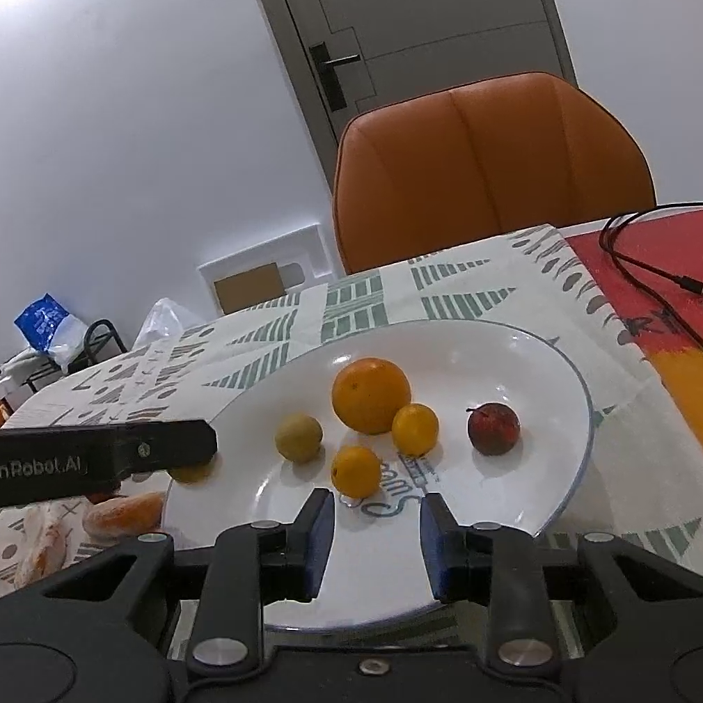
Query: Would you say the small fruit at (415, 429) is narrower than 0.0095 m?
Result: No
Query: Does the white plate at (457, 366) have to move left or right to be centred horizontally in the picture?
Result: Left
